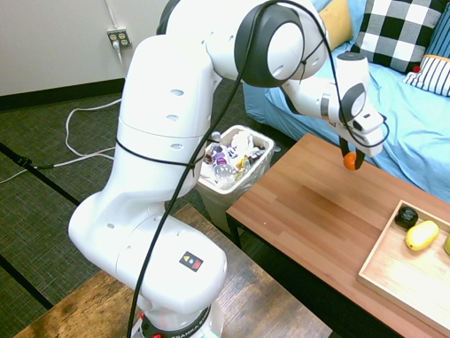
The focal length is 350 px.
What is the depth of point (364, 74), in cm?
80.2
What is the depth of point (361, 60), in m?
0.787
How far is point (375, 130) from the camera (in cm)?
86.5
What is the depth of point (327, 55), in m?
0.567
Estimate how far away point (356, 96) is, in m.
0.756
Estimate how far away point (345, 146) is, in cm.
101.2
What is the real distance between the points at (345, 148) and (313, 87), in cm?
28.7
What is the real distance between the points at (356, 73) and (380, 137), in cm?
18.3
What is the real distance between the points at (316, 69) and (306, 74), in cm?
1.9
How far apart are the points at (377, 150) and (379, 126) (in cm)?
6.3
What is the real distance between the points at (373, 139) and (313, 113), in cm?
17.2
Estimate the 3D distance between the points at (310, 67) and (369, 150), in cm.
38.8
